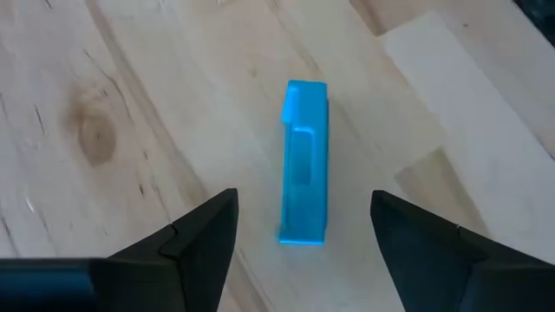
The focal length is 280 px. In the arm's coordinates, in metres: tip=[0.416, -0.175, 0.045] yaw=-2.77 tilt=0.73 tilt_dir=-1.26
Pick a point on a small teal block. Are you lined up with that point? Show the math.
Small teal block: pixel (303, 165)
Spot straight below the gripper: (305, 207)
Gap right in the picture ≈ -0.001 m
Gap up in the picture ≈ 0.013 m
Picture right, in the arm's axes = (cos(yaw), sin(yaw)) = (cos(-2.77), sin(-2.77)) = (-0.932, -0.363)
Picture up, in the arm's axes = (-sin(yaw), cos(yaw)) = (0.363, -0.932)
Move = gap right × picture right + gap up × picture up = -0.001 × (-0.932, -0.363) + 0.013 × (0.363, -0.932) = (0.006, -0.012) m
New position = tip + move = (0.416, -0.175) + (0.006, -0.012) = (0.422, -0.187) m
Distance to move = √(0.006² + (-0.012)²) = 0.013 m
Lined up (within 0.02 m)? 0.013 < 0.02, so yes
